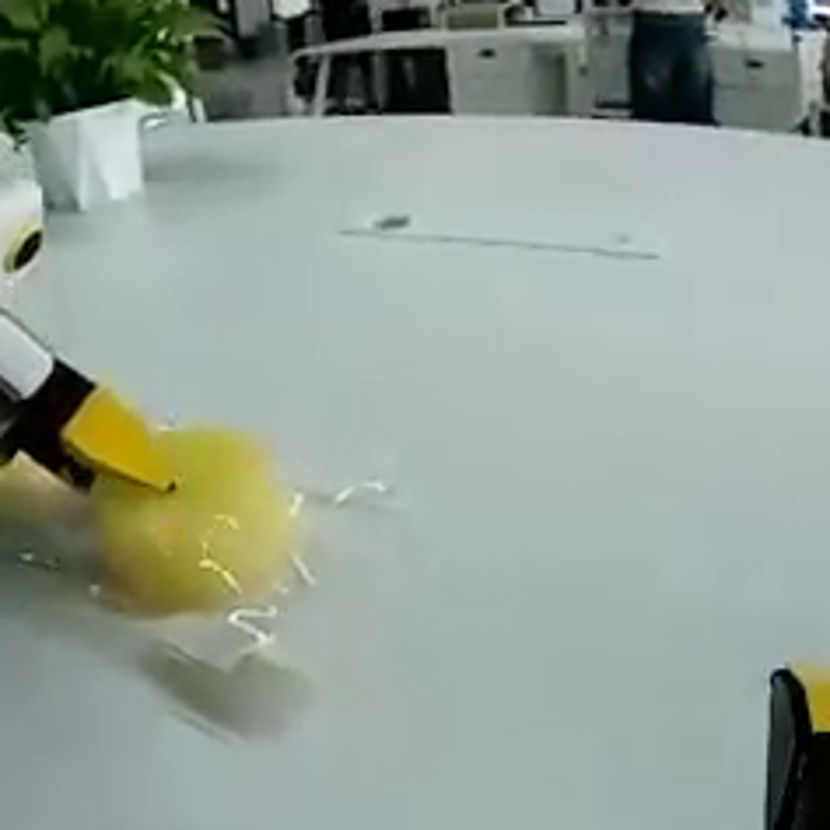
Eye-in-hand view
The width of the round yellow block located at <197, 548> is 0.077 m.
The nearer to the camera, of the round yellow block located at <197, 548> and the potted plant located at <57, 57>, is the round yellow block.
